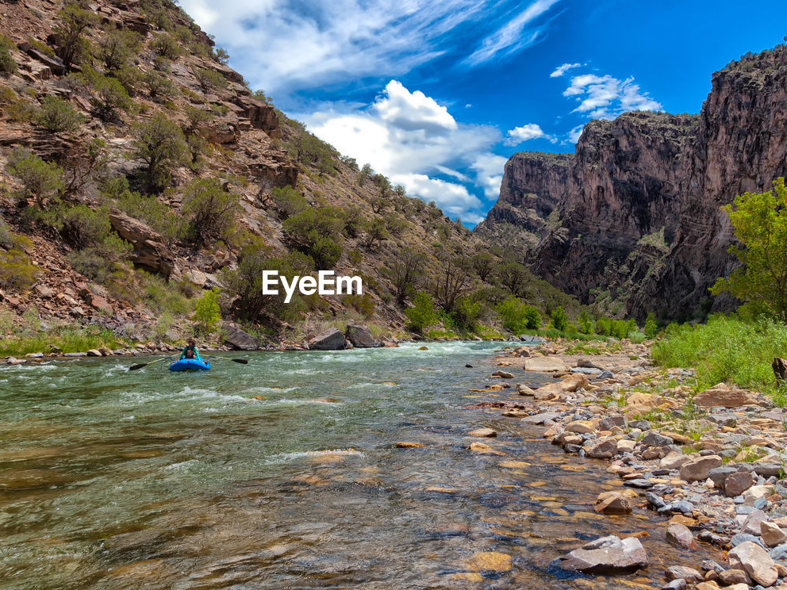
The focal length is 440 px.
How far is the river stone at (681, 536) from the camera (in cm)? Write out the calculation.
Endpoints: (665, 535), (693, 535)
Real size ≈ 28.2 cm
Apparent size = 693 − 665 = 28 px
Depth = focal length × real size / apparent size = 440 × 28.2 / 28 = 443.1 cm
